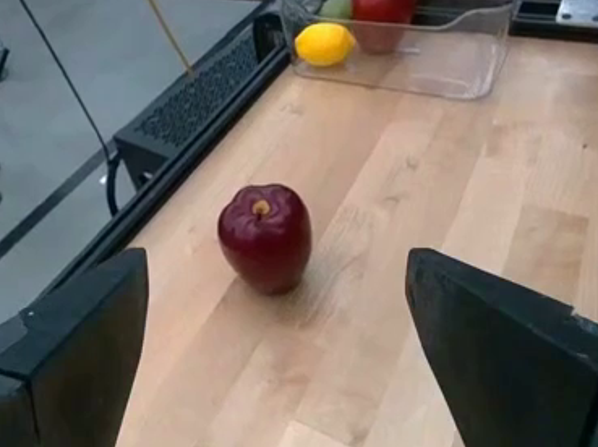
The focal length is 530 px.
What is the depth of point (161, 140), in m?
1.081
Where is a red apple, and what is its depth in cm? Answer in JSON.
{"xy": [264, 230], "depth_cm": 36.9}
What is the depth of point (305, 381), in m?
0.361
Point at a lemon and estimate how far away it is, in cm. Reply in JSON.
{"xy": [326, 39], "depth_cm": 60.1}
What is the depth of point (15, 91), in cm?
263.5
